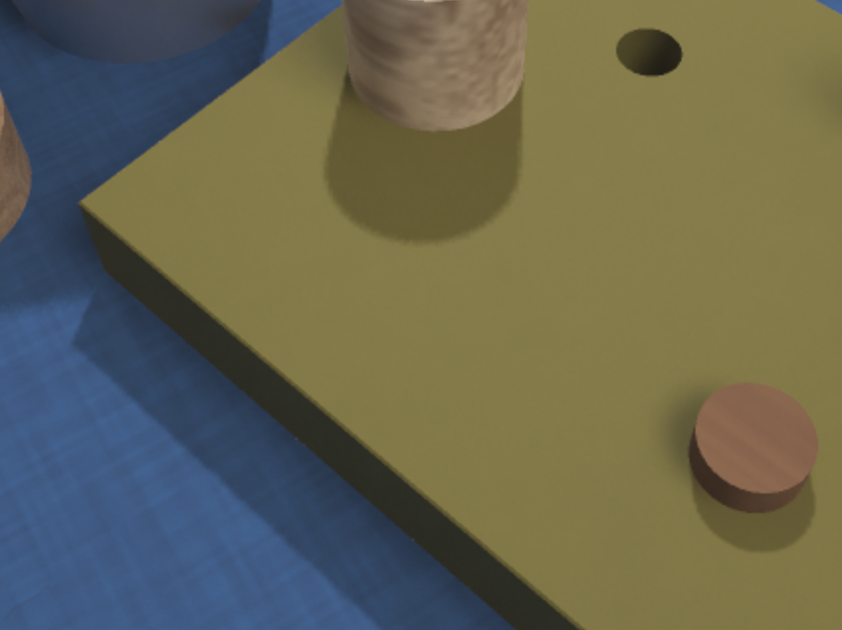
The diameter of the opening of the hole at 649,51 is 0.014 metres.
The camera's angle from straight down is 32°.
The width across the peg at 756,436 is 0.021 metres.
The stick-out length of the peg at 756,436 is 0.008 metres.
